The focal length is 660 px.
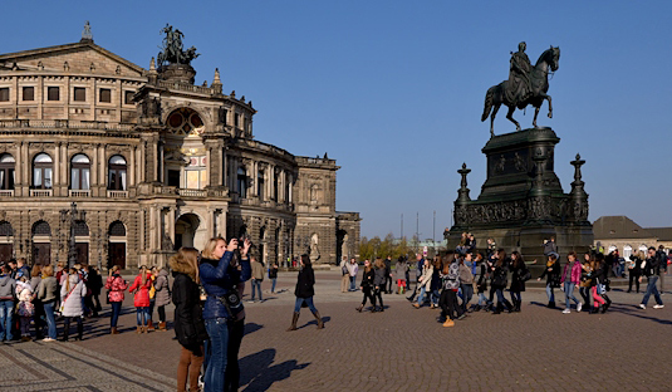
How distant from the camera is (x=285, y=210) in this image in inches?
2884

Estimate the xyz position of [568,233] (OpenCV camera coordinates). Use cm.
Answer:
(990, 165, 2939)

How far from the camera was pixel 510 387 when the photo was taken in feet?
28.6

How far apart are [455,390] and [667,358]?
440cm

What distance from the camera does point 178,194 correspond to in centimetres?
5827

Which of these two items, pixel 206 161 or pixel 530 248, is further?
pixel 206 161

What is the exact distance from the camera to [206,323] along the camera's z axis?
739cm

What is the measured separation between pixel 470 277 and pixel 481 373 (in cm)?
869

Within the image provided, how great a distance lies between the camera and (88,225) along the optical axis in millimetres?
58401

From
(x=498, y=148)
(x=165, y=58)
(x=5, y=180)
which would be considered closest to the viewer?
(x=498, y=148)

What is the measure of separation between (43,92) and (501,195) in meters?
49.2

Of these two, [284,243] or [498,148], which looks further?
[284,243]

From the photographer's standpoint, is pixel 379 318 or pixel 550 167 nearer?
pixel 379 318

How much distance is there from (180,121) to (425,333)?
52.9m

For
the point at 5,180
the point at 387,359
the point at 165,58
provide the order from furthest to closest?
the point at 165,58 → the point at 5,180 → the point at 387,359

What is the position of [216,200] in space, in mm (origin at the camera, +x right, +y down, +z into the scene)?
(-10794, 424, 59268)

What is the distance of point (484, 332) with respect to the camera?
48.6 feet

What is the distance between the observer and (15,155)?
191ft

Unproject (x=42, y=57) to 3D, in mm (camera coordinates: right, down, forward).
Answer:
(-28954, -13617, 64645)

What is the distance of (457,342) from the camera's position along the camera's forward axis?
13.2 m

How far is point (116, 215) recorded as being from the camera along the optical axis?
2333 inches

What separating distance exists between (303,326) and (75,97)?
181 ft

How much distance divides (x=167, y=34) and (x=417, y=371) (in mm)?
67899
